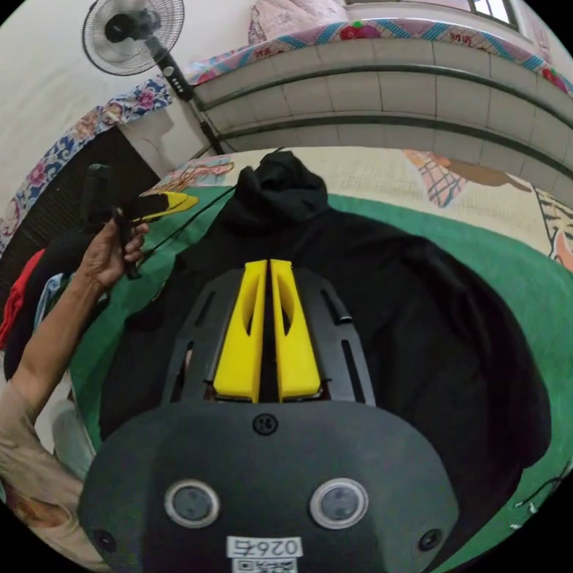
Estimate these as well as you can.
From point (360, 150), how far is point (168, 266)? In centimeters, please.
Roughly 71 cm.
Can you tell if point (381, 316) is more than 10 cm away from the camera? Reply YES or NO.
YES
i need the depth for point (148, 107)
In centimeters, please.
That's 81 cm.
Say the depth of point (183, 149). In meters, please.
I'd estimate 1.24 m.
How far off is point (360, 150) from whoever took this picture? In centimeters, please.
The depth is 54 cm.
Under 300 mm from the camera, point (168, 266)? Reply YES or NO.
NO
